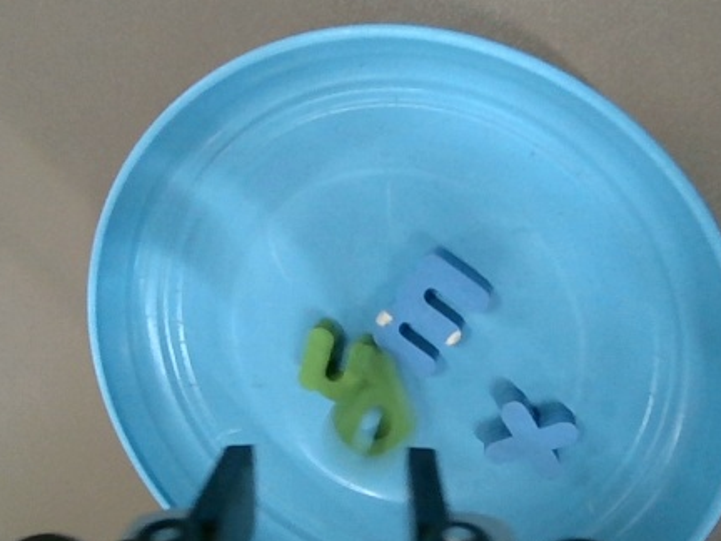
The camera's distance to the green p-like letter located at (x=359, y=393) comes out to 8.5 inches.
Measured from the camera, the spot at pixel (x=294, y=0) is 7.5 inches away.
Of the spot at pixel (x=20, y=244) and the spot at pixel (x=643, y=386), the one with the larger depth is the spot at pixel (x=20, y=244).
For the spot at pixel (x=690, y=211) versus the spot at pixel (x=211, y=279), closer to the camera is the spot at pixel (x=690, y=211).
